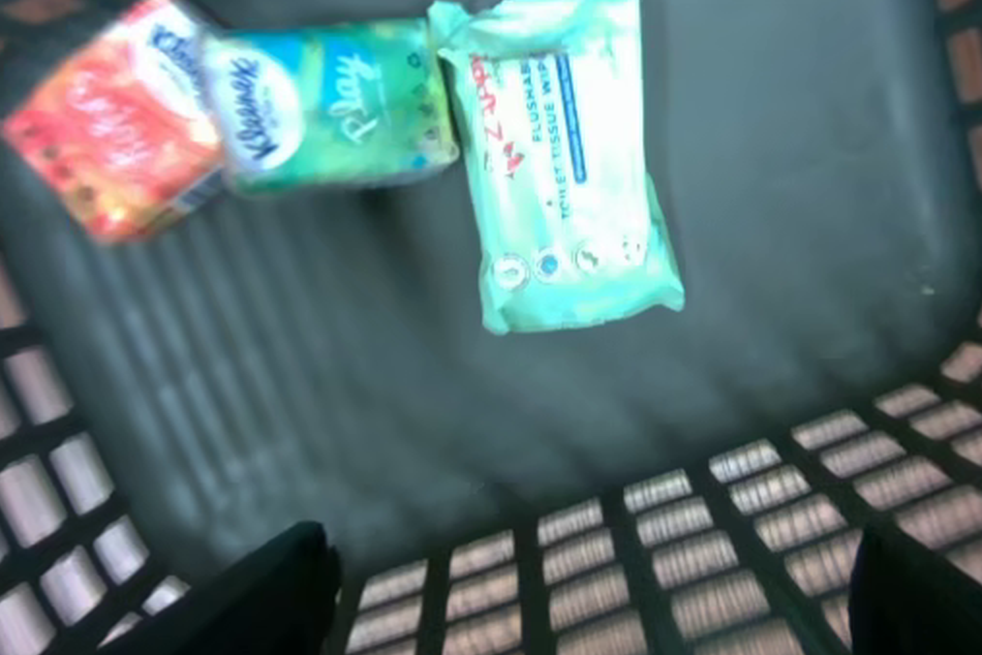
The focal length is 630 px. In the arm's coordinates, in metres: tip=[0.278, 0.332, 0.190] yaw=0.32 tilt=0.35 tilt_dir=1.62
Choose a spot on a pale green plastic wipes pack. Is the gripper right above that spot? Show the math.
Pale green plastic wipes pack: pixel (582, 268)
Going straight down, the gripper lands at: (523, 371)
Offset right in the image: about 0.021 m
Offset up in the image: about 0.044 m
Image right, in the arm's axes = (cos(yaw), sin(yaw)) = (cos(0.32), sin(0.32)) = (0.949, 0.315)
Image up, in the arm's axes = (-sin(yaw), cos(yaw)) = (-0.315, 0.949)
Move = offset right * image right + offset up * image up = 0.021 * (0.949, 0.315) + 0.044 * (-0.315, 0.949) = (0.006, 0.048) m
Target = tip + move = (0.278, 0.332) + (0.006, 0.048) = (0.284, 0.380) m
Length of the move = sqrt(0.006^2 + 0.048^2) = 0.048 m
Lined up (within 0.02 m)? 0.048 >= 0.02, so no
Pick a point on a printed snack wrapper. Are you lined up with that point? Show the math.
Printed snack wrapper: pixel (111, 130)
Going straight down, the gripper lands at: (523, 371)
Offset right in the image: about -0.141 m
Offset up in the image: about 0.088 m
Image right, in the arm's axes = (cos(yaw), sin(yaw)) = (cos(0.32), sin(0.32)) = (0.949, 0.315)
Image up, in the arm's axes = (-sin(yaw), cos(yaw)) = (-0.315, 0.949)
Move = offset right * image right + offset up * image up = -0.141 * (0.949, 0.315) + 0.088 * (-0.315, 0.949) = (-0.162, 0.039) m
Target = tip + move = (0.278, 0.332) + (-0.162, 0.039) = (0.116, 0.371) m
Length of the move = sqrt((-0.162)^2 + 0.039^2) = 0.167 m
Lined up (within 0.02 m)? 0.167 >= 0.02, so no
